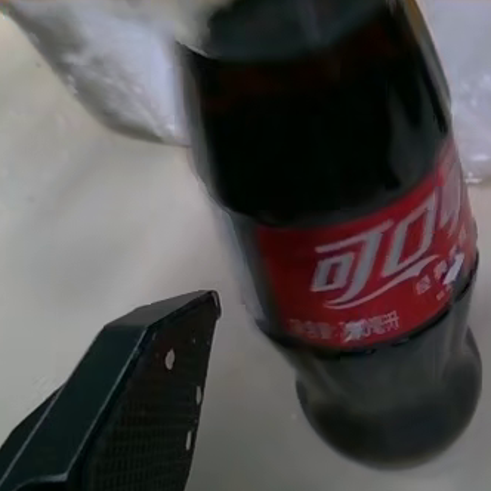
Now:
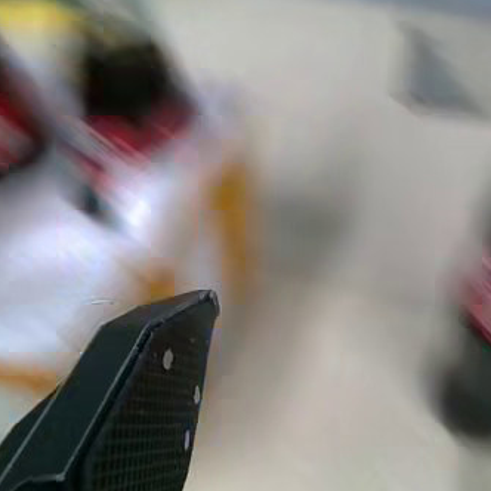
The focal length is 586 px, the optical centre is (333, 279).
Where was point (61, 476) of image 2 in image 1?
on the gripper
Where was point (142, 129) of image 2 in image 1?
out of view
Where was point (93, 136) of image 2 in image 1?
out of view
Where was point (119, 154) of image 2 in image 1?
out of view
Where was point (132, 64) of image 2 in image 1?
out of view
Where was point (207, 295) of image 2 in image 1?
on the gripper
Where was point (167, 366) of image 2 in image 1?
on the gripper
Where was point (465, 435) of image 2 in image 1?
out of view
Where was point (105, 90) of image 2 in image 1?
out of view
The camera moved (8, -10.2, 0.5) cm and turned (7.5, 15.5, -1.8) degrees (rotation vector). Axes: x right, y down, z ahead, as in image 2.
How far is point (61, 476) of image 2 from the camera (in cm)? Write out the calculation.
Same point in image 1: it moves with the camera, so can't triangulate
Estimated depth ≈ 5.5 cm
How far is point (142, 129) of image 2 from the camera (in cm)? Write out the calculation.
Same point in image 1: out of view, so can't triangulate
Estimated depth ≈ 22.7 cm
